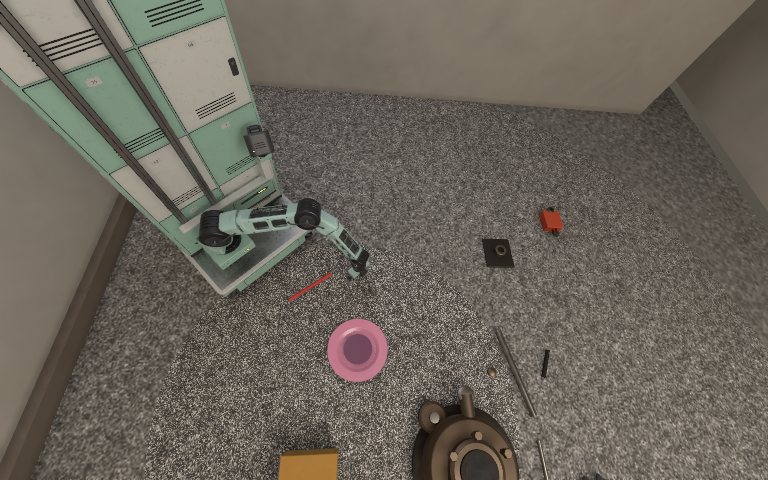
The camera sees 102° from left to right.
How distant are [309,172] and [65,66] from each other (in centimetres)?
133.9

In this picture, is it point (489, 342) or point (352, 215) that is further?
point (352, 215)

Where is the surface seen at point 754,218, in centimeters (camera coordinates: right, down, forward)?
(271.6, -15.8, 229.9)

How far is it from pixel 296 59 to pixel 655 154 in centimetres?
286.4

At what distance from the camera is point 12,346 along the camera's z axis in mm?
1195

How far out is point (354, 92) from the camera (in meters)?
2.457

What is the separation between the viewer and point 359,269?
151.0cm

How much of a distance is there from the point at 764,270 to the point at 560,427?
75.20 inches

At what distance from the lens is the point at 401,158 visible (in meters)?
2.198

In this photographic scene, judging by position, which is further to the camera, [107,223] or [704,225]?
[704,225]

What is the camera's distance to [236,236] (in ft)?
4.555

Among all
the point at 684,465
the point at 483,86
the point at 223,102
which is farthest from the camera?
the point at 483,86

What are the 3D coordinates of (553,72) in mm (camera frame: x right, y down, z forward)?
(1272, -1257, 2354)

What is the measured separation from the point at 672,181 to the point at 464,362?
2.221 metres

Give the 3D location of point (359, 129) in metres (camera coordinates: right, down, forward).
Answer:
(-0.178, -0.804, 2.283)

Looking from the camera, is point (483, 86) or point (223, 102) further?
point (483, 86)

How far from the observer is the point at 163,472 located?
127.8cm

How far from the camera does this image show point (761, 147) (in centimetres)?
239.1

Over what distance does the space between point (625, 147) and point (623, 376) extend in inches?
71.45

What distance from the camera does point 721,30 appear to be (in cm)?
211.6

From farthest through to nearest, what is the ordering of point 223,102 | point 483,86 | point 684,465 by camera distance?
point 483,86 > point 684,465 > point 223,102

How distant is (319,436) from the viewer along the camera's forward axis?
4.569 ft

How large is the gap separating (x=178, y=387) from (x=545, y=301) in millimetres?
1930
